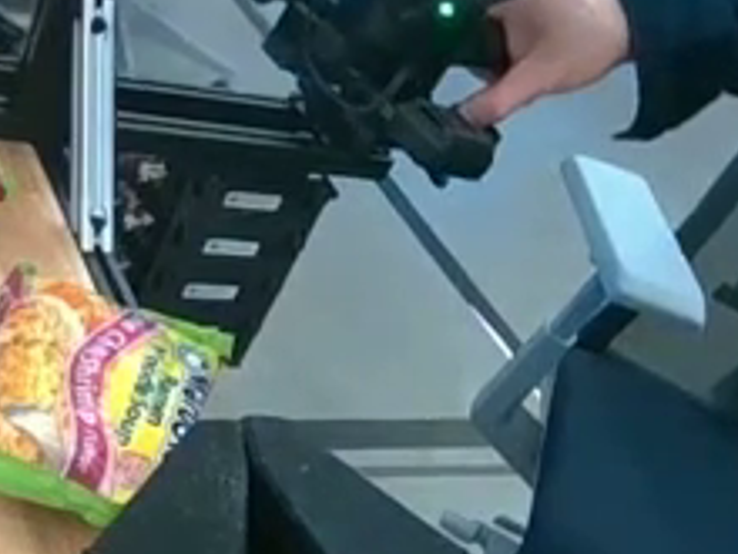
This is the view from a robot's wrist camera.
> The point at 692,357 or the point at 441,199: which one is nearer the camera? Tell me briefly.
I'd say the point at 692,357.
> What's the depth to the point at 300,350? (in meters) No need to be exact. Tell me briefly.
About 2.2 m from the camera.
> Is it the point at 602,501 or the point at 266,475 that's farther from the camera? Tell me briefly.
Looks like the point at 602,501.
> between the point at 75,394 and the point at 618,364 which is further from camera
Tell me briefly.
The point at 618,364, it's more distant.
